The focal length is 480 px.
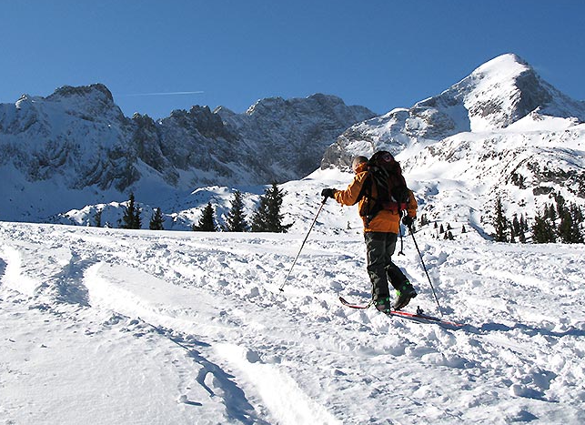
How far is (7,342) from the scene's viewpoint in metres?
4.25

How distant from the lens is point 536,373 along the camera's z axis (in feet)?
12.8

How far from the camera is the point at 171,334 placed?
478cm

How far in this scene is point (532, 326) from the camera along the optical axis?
18.9 feet

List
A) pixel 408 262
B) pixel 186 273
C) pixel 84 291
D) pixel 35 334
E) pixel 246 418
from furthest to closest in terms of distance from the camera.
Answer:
pixel 408 262
pixel 186 273
pixel 84 291
pixel 35 334
pixel 246 418

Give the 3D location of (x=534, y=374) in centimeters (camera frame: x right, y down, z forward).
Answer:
(190, 127, 388)

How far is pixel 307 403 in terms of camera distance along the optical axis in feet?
10.6

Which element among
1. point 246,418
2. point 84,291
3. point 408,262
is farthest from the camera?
point 408,262

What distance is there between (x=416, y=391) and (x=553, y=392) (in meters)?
1.04

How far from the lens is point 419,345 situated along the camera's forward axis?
4551 mm

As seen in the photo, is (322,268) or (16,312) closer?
(16,312)

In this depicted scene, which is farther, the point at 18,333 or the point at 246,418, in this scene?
the point at 18,333

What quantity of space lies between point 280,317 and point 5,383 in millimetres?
2829

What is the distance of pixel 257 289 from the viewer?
727 cm

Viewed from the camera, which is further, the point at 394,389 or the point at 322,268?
the point at 322,268

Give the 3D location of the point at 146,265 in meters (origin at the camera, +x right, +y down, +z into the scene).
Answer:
(-2.91, 1.05, 9.58)

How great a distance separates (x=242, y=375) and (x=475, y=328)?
118 inches

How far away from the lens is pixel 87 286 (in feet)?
23.9

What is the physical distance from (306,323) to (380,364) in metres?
1.40

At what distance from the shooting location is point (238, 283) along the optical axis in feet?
25.6

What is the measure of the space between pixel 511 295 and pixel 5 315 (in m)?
6.81

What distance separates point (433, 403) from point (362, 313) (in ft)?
9.13

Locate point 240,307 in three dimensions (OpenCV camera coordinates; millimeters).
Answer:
(-648, 1178, 6056)
